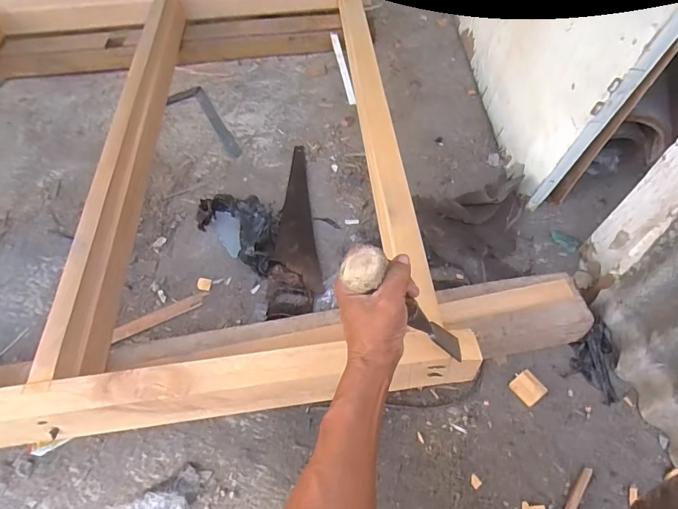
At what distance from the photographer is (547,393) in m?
0.681

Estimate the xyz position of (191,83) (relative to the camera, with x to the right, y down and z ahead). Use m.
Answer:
(-0.407, -0.475, 1.238)

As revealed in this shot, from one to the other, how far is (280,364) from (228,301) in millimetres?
333

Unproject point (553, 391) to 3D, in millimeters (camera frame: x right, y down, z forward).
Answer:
(356, 227, 688)

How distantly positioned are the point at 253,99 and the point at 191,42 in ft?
0.984

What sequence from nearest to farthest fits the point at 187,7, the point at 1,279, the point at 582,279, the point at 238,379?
the point at 238,379
the point at 582,279
the point at 1,279
the point at 187,7

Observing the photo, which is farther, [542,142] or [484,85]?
[484,85]

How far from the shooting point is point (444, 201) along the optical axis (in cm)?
87.2

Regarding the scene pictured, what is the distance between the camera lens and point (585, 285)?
0.790m

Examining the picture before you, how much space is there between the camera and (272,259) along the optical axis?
88.1cm

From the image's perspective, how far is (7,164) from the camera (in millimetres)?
1132

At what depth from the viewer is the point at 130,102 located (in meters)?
0.932

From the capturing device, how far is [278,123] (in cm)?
113.5

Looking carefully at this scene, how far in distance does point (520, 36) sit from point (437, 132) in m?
0.277

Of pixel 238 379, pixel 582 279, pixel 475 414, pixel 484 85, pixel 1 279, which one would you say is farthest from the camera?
pixel 484 85

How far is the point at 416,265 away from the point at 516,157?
459 millimetres

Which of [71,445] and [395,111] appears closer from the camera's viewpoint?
[71,445]

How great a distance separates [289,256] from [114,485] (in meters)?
0.476

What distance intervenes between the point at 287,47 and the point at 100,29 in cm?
58.0

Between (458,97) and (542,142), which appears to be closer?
(542,142)

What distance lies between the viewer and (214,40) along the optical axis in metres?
1.301

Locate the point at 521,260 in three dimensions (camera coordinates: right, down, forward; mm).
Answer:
(366, 11, 833)

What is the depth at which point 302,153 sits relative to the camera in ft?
3.536
